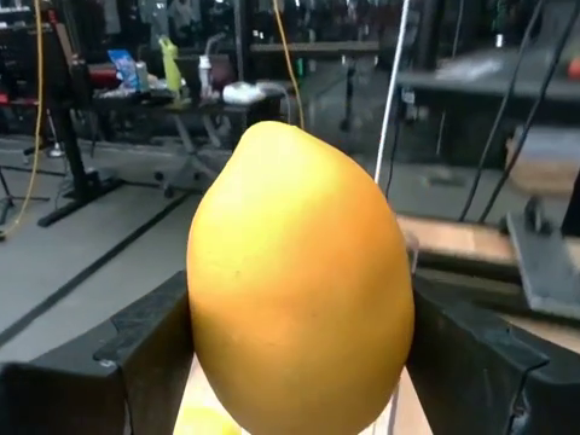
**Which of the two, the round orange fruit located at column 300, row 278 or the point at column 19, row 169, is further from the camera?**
That would be the point at column 19, row 169.

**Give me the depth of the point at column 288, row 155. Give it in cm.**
The point at column 288, row 155 sits about 8.7cm away.

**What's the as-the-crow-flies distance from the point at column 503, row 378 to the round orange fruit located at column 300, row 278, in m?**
Straight line: 0.038m.

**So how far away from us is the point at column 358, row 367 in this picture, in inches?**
Around 3.2in.

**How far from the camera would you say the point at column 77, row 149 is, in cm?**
It's about 248.1cm away.

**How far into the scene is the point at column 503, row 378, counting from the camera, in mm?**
67mm or so.

